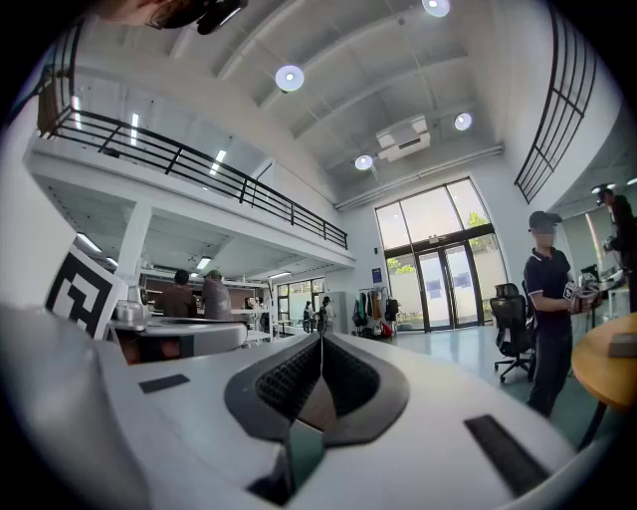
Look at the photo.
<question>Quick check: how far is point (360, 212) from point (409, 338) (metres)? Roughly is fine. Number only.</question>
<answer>4.4</answer>
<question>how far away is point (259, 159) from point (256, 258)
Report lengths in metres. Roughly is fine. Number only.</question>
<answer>3.1</answer>
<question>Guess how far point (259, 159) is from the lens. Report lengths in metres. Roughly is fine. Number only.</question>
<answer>4.0</answer>
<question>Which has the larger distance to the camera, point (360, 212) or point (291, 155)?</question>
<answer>point (360, 212)</answer>
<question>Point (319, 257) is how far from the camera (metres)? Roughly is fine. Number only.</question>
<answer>3.7</answer>
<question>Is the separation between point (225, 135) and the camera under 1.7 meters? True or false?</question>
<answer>False.</answer>
